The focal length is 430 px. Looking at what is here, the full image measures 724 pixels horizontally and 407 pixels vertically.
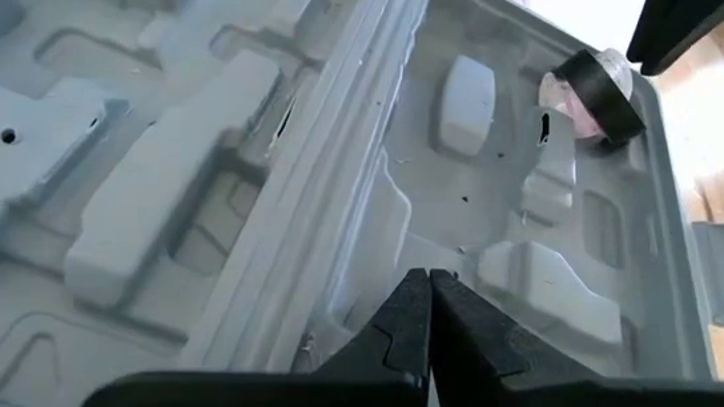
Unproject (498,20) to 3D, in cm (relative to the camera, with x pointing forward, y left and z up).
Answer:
(19.2, -6.1, 8.2)

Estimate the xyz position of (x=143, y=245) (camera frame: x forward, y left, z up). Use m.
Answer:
(0.102, 0.051, -0.010)

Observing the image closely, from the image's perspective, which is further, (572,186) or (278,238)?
(572,186)

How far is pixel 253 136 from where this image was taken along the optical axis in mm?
129

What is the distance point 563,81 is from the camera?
179mm

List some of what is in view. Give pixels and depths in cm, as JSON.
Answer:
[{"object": "hinge", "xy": [334, 116], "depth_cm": 12.3}]

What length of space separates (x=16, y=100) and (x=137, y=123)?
2.8 cm

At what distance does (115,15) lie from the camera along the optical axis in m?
0.144

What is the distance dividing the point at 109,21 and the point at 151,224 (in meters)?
0.080

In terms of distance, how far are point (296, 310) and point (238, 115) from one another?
6.2 cm

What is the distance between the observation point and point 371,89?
0.445ft

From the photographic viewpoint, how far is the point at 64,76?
0.127 m

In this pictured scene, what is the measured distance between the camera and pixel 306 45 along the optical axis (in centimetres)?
15.9

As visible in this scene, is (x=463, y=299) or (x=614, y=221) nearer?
(x=463, y=299)

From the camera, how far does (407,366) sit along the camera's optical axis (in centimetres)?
5.8

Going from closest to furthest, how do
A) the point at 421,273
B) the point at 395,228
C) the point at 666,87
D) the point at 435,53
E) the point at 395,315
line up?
the point at 395,315 → the point at 421,273 → the point at 395,228 → the point at 435,53 → the point at 666,87

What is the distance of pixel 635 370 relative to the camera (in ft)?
0.454

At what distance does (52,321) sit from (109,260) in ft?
0.062
